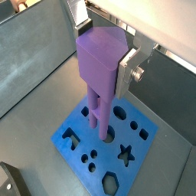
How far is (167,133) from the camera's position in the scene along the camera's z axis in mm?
393

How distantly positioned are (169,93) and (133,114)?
0.12 metres

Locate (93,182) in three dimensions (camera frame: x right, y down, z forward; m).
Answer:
(-0.007, 0.157, 0.294)

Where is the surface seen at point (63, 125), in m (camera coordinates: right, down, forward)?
(-0.099, 0.064, 0.361)

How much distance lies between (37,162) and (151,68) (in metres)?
0.41

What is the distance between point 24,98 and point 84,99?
10.08 inches

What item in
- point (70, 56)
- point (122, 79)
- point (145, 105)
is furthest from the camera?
point (70, 56)

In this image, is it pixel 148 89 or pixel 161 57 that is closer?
pixel 161 57

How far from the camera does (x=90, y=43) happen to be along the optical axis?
12.8 centimetres

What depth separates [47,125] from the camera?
41.7cm

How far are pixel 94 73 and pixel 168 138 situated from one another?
1.217 ft

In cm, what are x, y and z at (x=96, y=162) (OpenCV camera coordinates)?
(0.3, 12.8, 31.3)

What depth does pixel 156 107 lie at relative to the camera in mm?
412

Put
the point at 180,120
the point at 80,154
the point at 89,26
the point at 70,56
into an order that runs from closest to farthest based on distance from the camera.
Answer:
the point at 89,26 < the point at 80,154 < the point at 180,120 < the point at 70,56

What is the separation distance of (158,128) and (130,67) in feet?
1.18

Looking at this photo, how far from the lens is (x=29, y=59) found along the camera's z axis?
1.560 ft

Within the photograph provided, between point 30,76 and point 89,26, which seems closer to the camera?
point 89,26

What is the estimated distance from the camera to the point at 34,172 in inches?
13.94

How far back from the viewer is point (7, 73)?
1.434 ft

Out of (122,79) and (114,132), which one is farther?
(114,132)

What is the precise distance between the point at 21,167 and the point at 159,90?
1.527 ft

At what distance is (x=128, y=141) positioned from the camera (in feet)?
1.10

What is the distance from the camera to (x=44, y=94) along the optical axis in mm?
477
